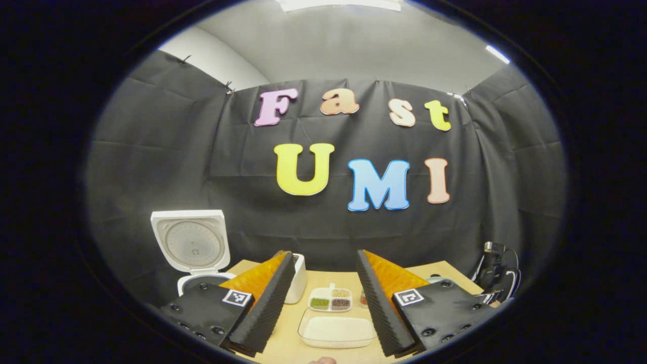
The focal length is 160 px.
**Question:** Give the depth of point (449, 165) relative to the camera. Roughly is fine. Tell me briefly.
**Answer:** The camera is separated from point (449, 165) by 81 cm.

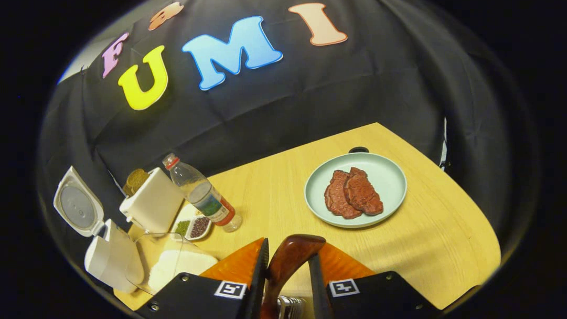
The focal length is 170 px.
**Question:** Give the depth of the bottle @ (203, 193) relative to the camera. Roughly is fine. Tell me briefly.
**Answer:** The camera is separated from the bottle @ (203, 193) by 28 cm.

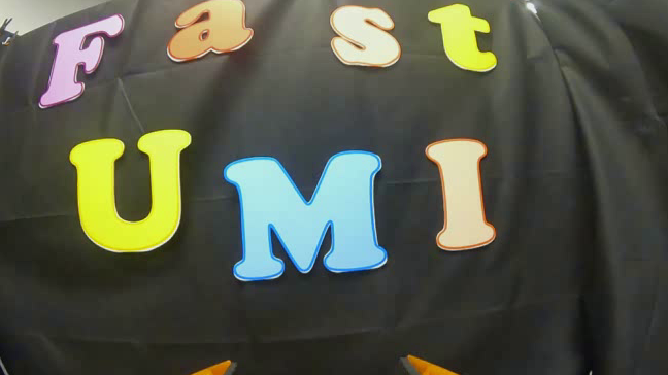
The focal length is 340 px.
**Question:** Give the depth of point (547, 34) relative to the camera. Roughly is fine. Tell me briefly.
**Answer:** The camera is separated from point (547, 34) by 78 cm.

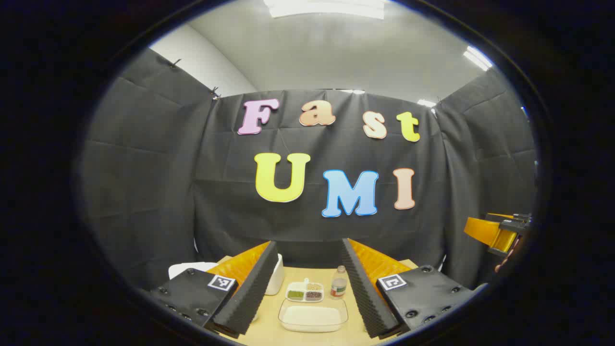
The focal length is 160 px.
**Question:** Give the depth of the small bottle @ (339, 282) relative to the camera. Roughly is fine. Tell me briefly.
**Answer:** The camera is separated from the small bottle @ (339, 282) by 44 cm.

